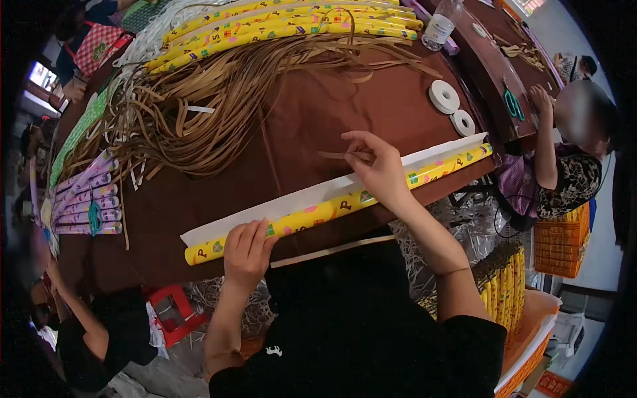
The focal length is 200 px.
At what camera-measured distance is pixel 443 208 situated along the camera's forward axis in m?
1.09

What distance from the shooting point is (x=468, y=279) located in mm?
242

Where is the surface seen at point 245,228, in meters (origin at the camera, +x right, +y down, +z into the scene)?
(-0.111, 0.045, 0.298)

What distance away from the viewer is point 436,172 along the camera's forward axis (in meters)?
0.34

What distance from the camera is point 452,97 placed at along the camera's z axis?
0.36 meters

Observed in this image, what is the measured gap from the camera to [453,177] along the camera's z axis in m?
0.35

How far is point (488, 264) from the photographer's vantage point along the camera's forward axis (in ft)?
2.12

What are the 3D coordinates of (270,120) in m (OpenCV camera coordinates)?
(-0.089, -0.146, 0.351)

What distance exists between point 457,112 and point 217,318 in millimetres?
667

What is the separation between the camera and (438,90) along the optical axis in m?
0.36

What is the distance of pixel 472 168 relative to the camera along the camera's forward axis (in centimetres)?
36.1

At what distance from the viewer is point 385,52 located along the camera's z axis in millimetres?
368

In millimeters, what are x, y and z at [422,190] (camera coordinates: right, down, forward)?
(196, -18, 348)
